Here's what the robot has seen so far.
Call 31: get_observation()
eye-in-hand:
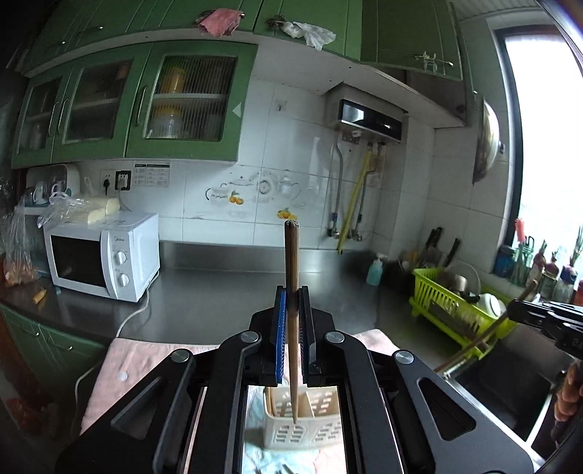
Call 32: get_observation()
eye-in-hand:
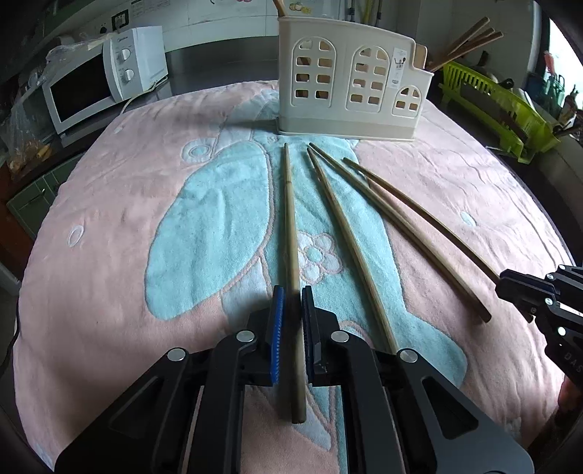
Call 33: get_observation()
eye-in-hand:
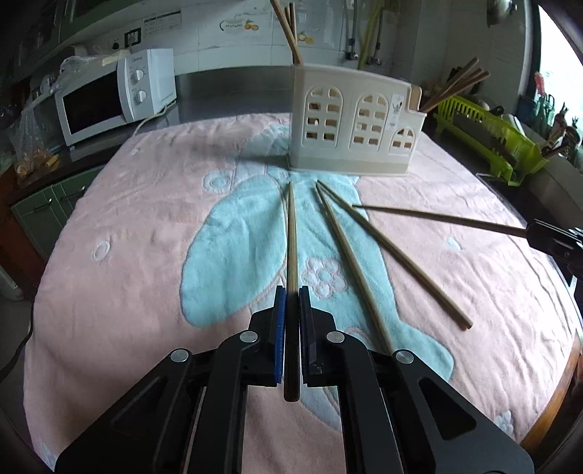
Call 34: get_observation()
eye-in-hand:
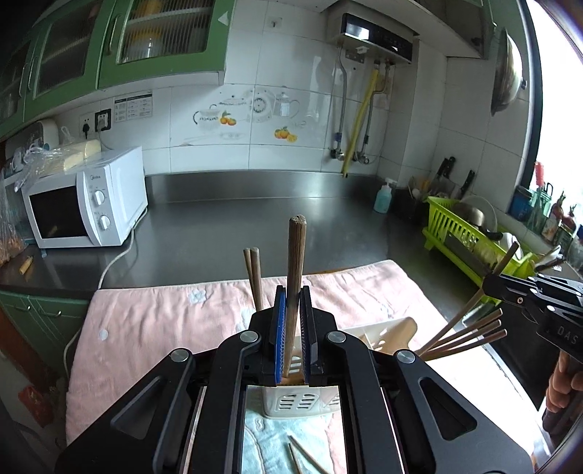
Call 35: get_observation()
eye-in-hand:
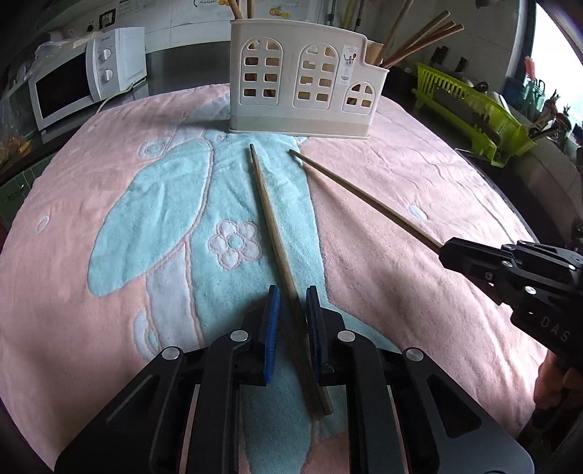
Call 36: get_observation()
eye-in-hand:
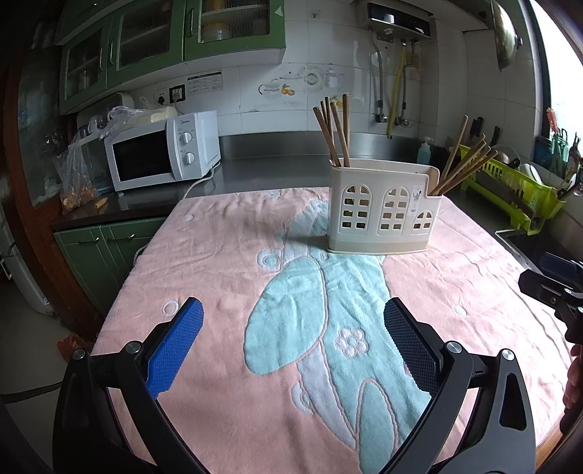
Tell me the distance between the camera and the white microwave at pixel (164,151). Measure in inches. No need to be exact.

~26 in

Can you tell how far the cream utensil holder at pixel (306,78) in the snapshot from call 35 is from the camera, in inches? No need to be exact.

~8 in

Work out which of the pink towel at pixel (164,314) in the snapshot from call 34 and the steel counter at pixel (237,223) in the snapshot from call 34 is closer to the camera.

the pink towel

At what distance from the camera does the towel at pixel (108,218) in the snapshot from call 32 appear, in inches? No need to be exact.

~6 in

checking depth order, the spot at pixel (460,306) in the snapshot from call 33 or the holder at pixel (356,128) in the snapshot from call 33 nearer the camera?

the spot at pixel (460,306) in the snapshot from call 33

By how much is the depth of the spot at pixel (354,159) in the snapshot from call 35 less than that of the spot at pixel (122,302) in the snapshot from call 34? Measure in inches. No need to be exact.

5 in

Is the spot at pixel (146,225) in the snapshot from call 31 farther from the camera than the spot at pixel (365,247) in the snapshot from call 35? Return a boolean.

true

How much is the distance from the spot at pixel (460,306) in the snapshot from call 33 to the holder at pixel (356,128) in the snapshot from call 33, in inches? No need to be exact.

~9 in

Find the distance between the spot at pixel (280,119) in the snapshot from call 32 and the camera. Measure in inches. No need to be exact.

~9 in

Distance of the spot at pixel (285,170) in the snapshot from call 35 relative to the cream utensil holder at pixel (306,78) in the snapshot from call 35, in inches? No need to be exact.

~5 in

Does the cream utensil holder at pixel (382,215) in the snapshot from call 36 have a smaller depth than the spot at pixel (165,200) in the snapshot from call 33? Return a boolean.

false

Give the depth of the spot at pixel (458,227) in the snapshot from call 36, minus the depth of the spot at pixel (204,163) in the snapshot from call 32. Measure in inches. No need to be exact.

8 in

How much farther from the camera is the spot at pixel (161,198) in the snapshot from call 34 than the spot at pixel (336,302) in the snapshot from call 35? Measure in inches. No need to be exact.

27 in

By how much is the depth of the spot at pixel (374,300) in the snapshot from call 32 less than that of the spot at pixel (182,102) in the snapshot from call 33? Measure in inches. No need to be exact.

24 in

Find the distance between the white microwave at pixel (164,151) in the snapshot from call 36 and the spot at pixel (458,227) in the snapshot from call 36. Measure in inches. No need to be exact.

~37 in

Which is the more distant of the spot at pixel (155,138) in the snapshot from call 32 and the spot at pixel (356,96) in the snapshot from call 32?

the spot at pixel (155,138) in the snapshot from call 32

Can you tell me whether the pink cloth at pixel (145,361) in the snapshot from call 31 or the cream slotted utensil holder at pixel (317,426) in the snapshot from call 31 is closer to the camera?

the cream slotted utensil holder

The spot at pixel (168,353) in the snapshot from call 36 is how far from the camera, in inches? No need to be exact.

~3 in

